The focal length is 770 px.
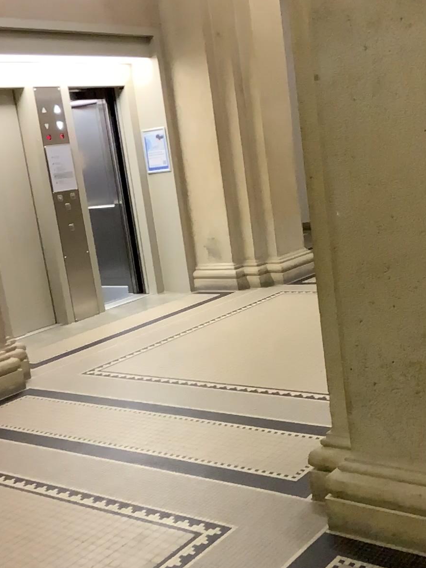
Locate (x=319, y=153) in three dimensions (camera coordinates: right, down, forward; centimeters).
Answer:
(37, -45, 266)

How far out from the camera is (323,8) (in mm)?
2532

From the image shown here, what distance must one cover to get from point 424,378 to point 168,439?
5.85ft

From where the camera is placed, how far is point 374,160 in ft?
8.27

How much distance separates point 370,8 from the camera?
2413 millimetres

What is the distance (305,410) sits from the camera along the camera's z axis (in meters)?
4.18

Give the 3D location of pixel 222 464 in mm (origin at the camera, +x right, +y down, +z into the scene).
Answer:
(43, 848, 3569)

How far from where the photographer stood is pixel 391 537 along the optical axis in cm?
266

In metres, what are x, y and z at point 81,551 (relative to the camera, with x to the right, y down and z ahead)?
(-0.51, 1.03, 2.91)

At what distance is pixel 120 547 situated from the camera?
2.91 meters

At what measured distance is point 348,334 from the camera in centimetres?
275

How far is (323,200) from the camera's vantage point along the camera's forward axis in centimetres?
268

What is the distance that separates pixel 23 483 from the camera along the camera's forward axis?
145 inches
